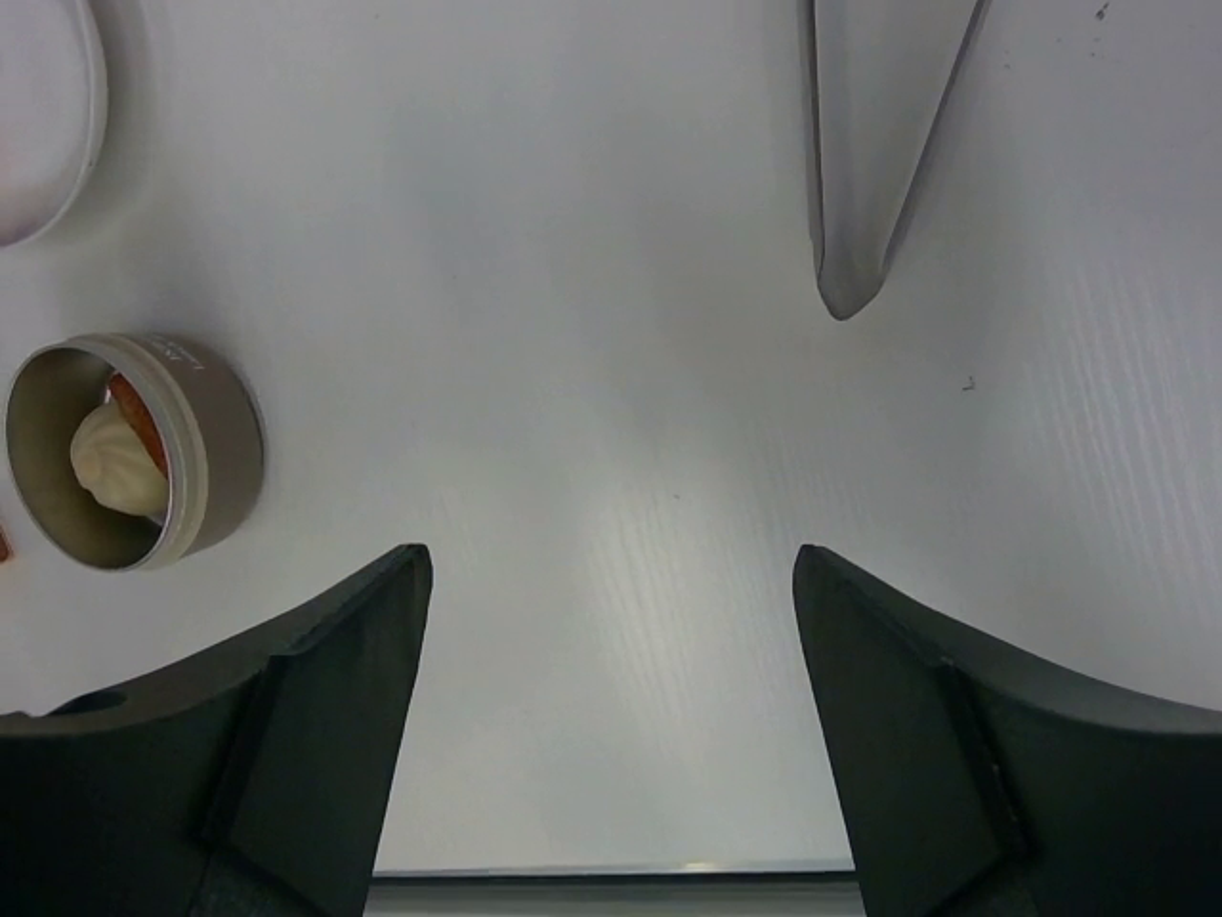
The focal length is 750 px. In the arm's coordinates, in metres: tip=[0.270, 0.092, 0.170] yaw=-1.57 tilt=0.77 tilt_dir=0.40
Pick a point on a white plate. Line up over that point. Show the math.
White plate: pixel (52, 67)
Going straight down, the gripper lands at: (756, 449)
Gap right in the image ~ -0.350 m
Gap up in the image ~ 0.177 m
Image right, in the arm's axes = (cos(yaw), sin(yaw)) = (cos(-1.57), sin(-1.57)) = (0.001, -1.000)
Image up, in the arm's axes = (-sin(yaw), cos(yaw)) = (1.000, 0.001)
Move = gap right * image right + gap up * image up = -0.350 * (0.001, -1.000) + 0.177 * (1.000, 0.001) = (0.177, 0.350) m
Target = tip + move = (0.270, 0.092) + (0.177, 0.350) = (0.447, 0.442) m
Length of the move = sqrt(0.177**2 + 0.350**2) = 0.392 m
Lined up to begin with (within 0.02 m)? 0.392 >= 0.02, so no
